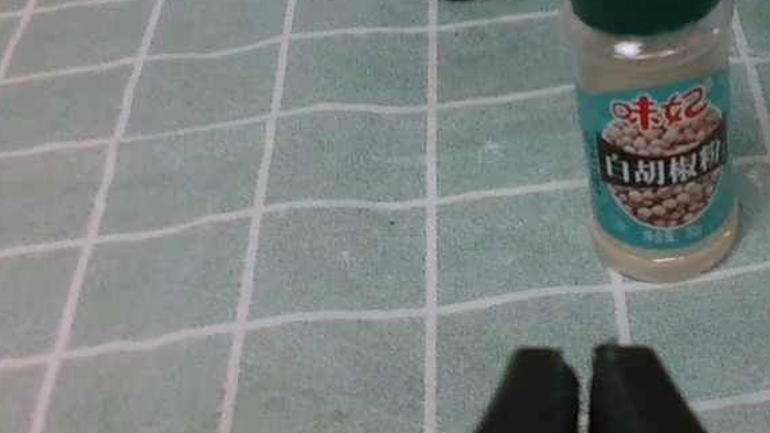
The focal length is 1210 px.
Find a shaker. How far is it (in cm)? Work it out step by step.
Location: (651, 73)
Endpoints: (575, 72), (729, 68)
Span in the image = sqrt((729 - 575)^2 + (72 - 68)^2) = 154 px
Physical span: about 3.4 cm
Distance from the camera = focal length * physical span / span in the image = 1210 * 3.4 / 154 = 26.7 cm
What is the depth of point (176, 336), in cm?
30.7
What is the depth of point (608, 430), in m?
0.098
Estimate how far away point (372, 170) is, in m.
0.346
